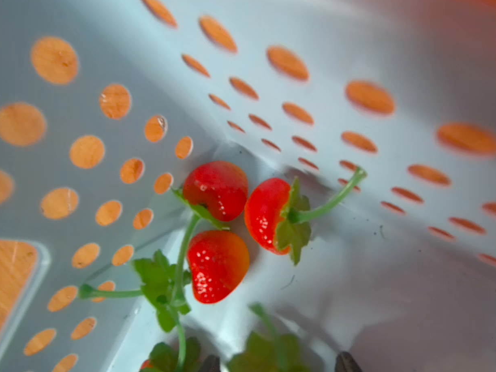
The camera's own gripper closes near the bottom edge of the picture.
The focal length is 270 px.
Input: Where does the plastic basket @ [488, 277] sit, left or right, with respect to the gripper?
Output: right
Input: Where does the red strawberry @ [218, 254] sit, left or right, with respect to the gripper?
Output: left
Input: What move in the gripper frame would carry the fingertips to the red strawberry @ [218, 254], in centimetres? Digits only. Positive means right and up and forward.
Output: -2.3, 3.0, 2.2
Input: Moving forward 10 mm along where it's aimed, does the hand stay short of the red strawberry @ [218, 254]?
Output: Yes.
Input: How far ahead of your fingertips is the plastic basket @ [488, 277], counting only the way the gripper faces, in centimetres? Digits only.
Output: 1.3
